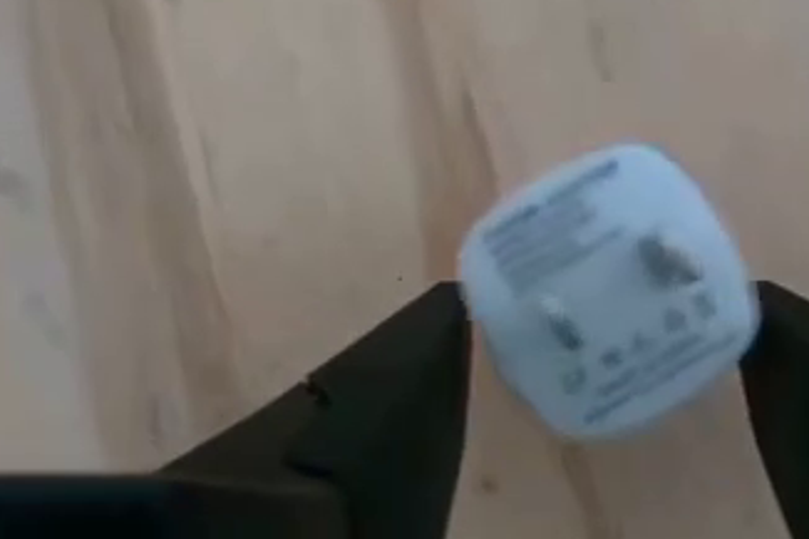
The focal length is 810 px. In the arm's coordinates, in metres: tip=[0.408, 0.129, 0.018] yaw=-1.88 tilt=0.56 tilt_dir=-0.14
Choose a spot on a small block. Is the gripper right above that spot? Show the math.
Small block: pixel (609, 294)
Spot straight below the gripper: (603, 313)
Offset right in the image ~ 0.001 m
Offset up in the image ~ 0.001 m
Image right, in the arm's axes = (cos(yaw), sin(yaw)) = (cos(-1.88), sin(-1.88)) = (-0.304, -0.953)
Image up, in the arm's axes = (-sin(yaw), cos(yaw)) = (0.953, -0.304)
Move = offset right * image right + offset up * image up = 0.001 * (-0.304, -0.953) + 0.001 * (0.953, -0.304) = (0.001, -0.001) m
New position = tip + move = (0.408, 0.129) + (0.001, -0.001) = (0.409, 0.128) m
Distance to move = sqrt(0.001**2 + (-0.001)**2) = 0.001 m
Lined up (within 0.02 m)? 0.001 < 0.02, so yes
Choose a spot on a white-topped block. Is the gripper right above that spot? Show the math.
White-topped block: pixel (572, 232)
Spot straight below the gripper: (603, 313)
Offset right in the image ~ -0.004 m
Offset up in the image ~ 0.008 m
Image right, in the arm's axes = (cos(yaw), sin(yaw)) = (cos(-1.88), sin(-1.88)) = (-0.304, -0.953)
Image up, in the arm's axes = (-sin(yaw), cos(yaw)) = (0.953, -0.304)
Move = offset right * image right + offset up * image up = -0.004 * (-0.304, -0.953) + 0.008 * (0.953, -0.304) = (0.009, 0.001) m
New position = tip + move = (0.408, 0.129) + (0.009, 0.001) = (0.417, 0.130) m
Distance to move = sqrt(0.009**2 + 0.001**2) = 0.009 m
Lined up (within 0.02 m)? 0.009 < 0.02, so yes
